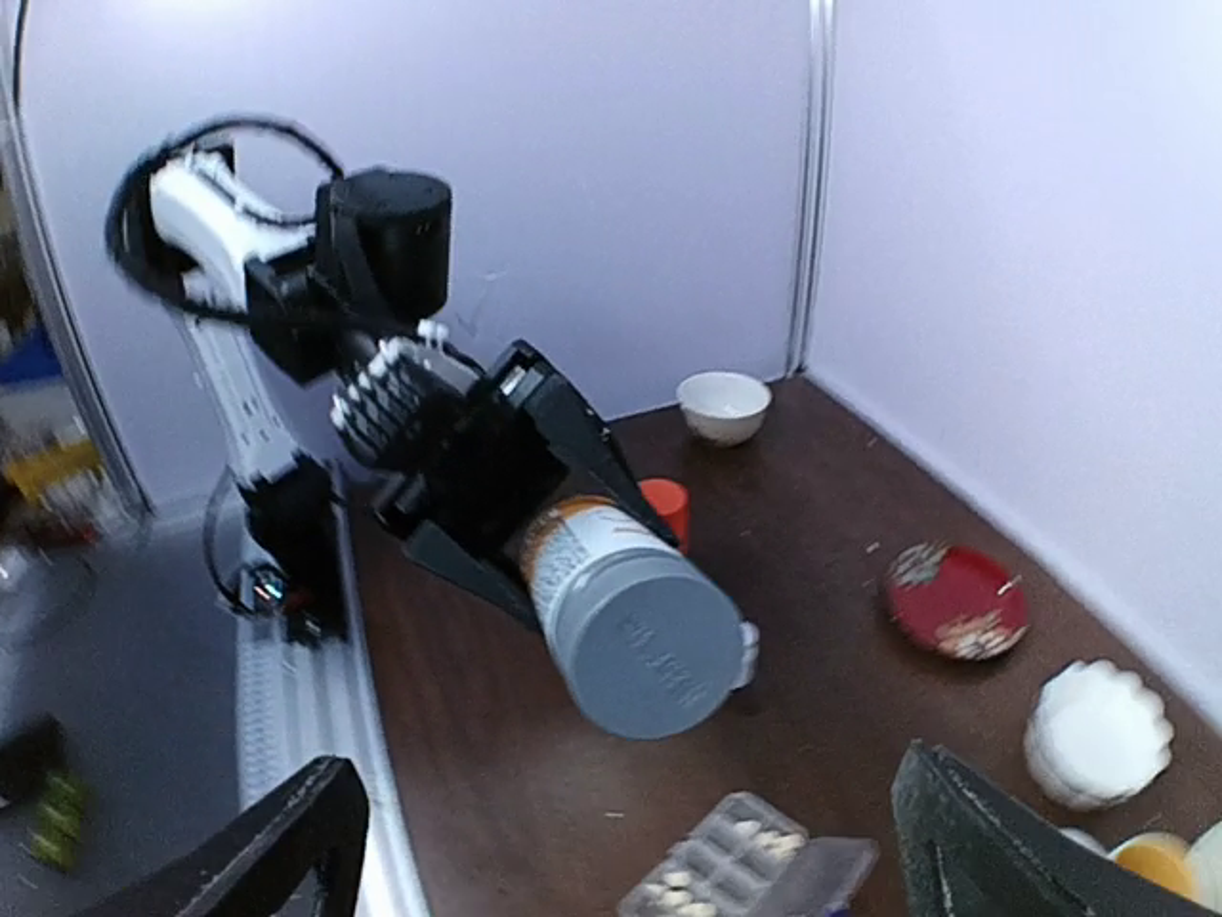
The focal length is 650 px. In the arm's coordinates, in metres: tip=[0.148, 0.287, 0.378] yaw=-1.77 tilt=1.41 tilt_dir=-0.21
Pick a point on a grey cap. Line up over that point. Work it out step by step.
Grey cap: at (646, 652)
Spot straight below the gripper: below the image
Error right in the image ≈ 0.006 m
Error up in the image ≈ 0.065 m
Image right, in the arm's axes = (cos(yaw), sin(yaw)) = (cos(-1.77), sin(-1.77)) = (-0.198, -0.980)
Image up, in the arm's axes = (-sin(yaw), cos(yaw)) = (0.980, -0.198)
Move = error right × image right + error up × image up = 0.006 × (-0.198, -0.980) + 0.065 × (0.980, -0.198) = (0.063, -0.019) m
Goal = tip + move = (0.148, 0.287) + (0.063, -0.019) = (0.211, 0.268) m
Length of the move = √(0.063² + (-0.019)²) = 0.066 m
Lined up before the move (within 0.02 m)? 0.066 ≥ 0.02, so no
